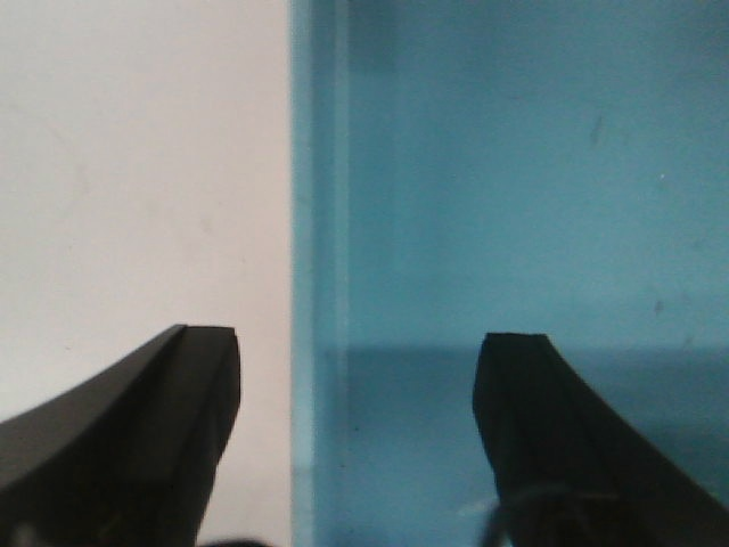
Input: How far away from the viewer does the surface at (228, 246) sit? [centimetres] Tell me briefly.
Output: The surface at (228, 246) is at a depth of 22.5 cm.
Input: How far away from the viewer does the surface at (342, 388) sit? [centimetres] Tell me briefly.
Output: The surface at (342, 388) is at a depth of 21.6 cm.
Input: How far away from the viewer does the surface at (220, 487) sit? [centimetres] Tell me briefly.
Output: The surface at (220, 487) is at a depth of 24.0 cm.
